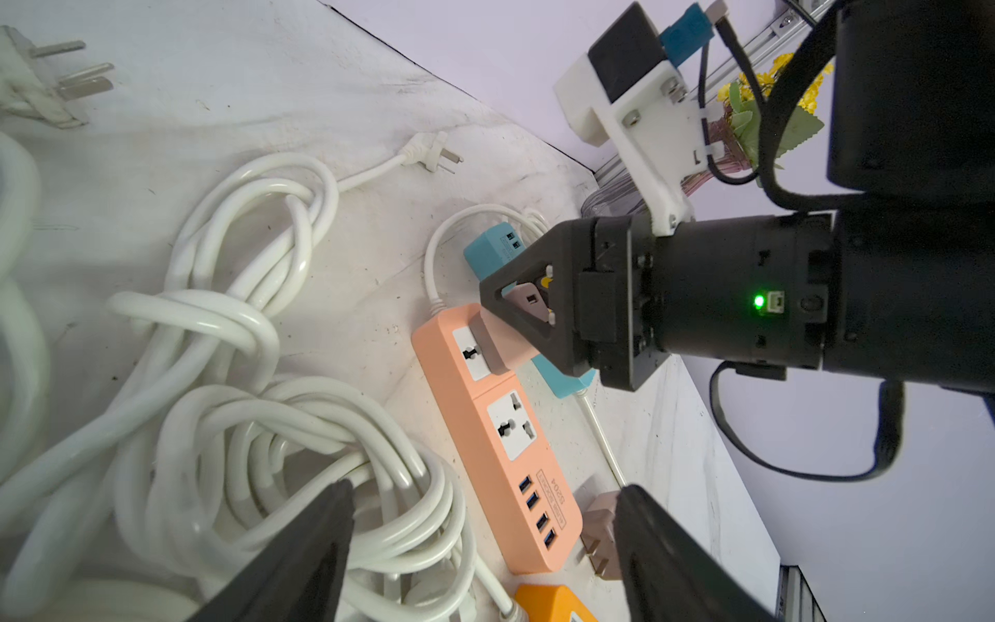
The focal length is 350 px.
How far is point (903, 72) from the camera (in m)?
0.10
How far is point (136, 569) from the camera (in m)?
0.12
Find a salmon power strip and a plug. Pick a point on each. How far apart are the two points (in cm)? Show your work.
Salmon power strip: pixel (495, 426), depth ≈ 21.8 cm
Plug: pixel (502, 334), depth ≈ 22.2 cm
Difference in the image plane ≈ 5.4 cm
Depth difference = 22.2 - 21.8 = 0.4 cm
Total distance = √(difference in the image plane² + depth difference²) = √(5.4² + 0.4²) = 5.4 cm
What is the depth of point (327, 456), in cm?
17.1
